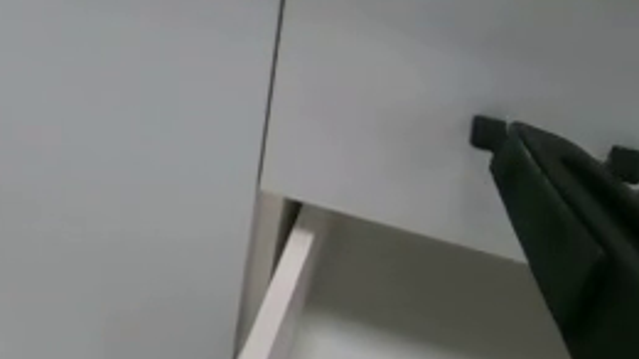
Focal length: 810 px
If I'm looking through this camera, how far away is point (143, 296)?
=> I'd estimate 70.8 centimeters.
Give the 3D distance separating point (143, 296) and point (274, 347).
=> Approximately 18.5 centimeters.
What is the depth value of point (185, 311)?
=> The camera is 70.9 centimeters from point (185, 311).
